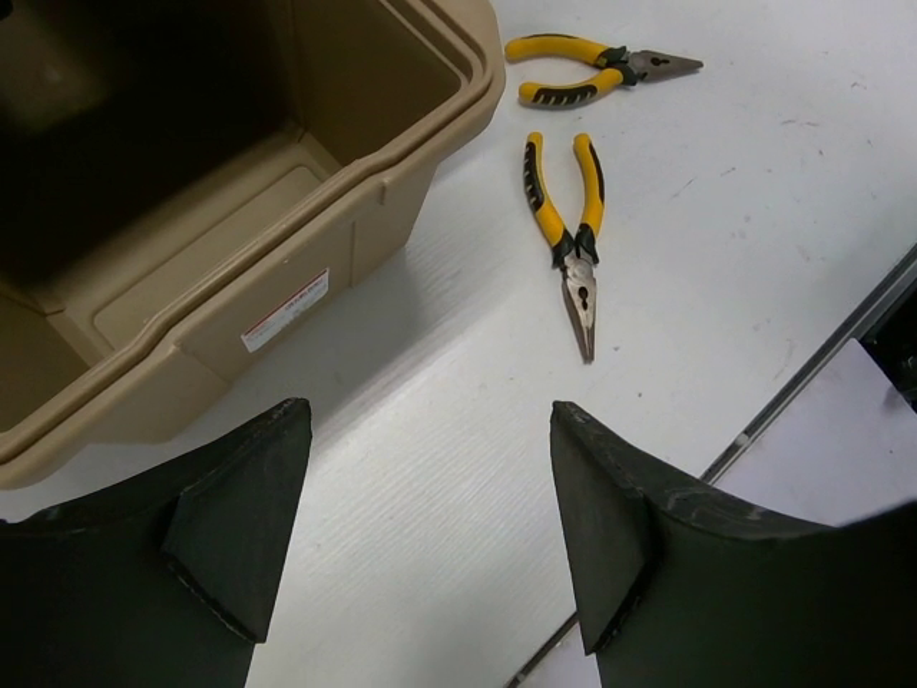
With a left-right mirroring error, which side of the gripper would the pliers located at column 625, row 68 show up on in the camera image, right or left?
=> left
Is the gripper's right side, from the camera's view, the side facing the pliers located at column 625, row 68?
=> yes
